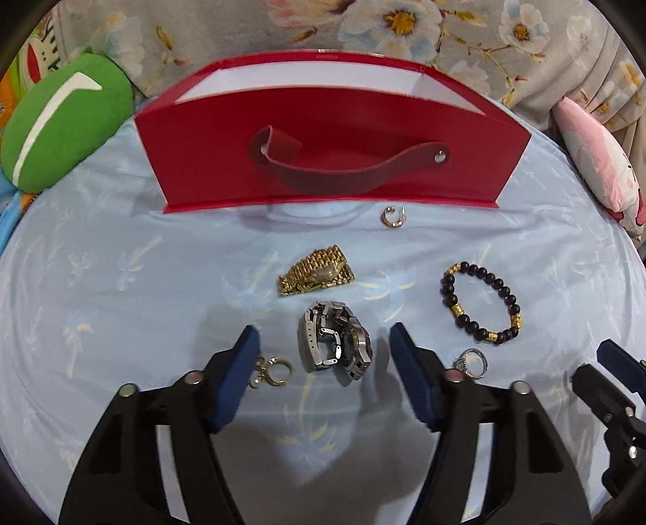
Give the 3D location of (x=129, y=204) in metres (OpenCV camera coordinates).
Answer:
(-0.198, -0.059, 0.192)

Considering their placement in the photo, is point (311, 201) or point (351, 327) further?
point (311, 201)

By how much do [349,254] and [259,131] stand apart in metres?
0.101

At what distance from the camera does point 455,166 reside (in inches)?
6.90

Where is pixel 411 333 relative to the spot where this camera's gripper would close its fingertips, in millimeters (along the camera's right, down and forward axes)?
(51, 6, 2)

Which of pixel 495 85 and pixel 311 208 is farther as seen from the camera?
pixel 495 85

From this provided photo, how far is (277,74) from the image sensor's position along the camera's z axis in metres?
0.284

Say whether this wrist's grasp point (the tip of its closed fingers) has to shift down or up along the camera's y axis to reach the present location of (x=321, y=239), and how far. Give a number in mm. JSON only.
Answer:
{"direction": "up", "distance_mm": 50}

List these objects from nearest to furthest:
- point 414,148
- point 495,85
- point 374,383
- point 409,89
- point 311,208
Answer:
point 374,383 < point 414,148 < point 311,208 < point 409,89 < point 495,85

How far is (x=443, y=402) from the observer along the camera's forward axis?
0.065m

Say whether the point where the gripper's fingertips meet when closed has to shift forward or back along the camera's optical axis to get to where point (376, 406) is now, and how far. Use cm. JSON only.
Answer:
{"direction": "back", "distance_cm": 2.2}

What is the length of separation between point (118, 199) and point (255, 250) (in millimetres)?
193

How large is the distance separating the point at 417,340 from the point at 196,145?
0.189 m

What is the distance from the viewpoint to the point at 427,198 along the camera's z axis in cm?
20.2

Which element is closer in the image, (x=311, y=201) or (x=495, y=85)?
(x=311, y=201)

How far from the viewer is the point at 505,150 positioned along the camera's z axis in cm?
15.7

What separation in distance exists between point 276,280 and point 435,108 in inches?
6.18

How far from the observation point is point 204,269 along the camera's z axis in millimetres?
153

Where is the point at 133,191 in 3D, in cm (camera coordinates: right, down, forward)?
(-20.5, -7.7, 20.3)

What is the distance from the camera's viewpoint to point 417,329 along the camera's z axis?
134 mm

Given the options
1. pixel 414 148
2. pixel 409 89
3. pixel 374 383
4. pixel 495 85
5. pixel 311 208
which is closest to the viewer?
pixel 374 383

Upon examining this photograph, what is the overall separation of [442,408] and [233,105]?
7.15 inches

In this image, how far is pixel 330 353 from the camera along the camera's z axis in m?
0.123

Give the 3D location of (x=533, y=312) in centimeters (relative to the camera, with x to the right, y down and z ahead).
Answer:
(16.3, 3.9, 13.9)

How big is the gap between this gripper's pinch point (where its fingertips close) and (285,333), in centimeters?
2.1

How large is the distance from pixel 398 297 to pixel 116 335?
0.617 feet

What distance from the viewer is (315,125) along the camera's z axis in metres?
0.143
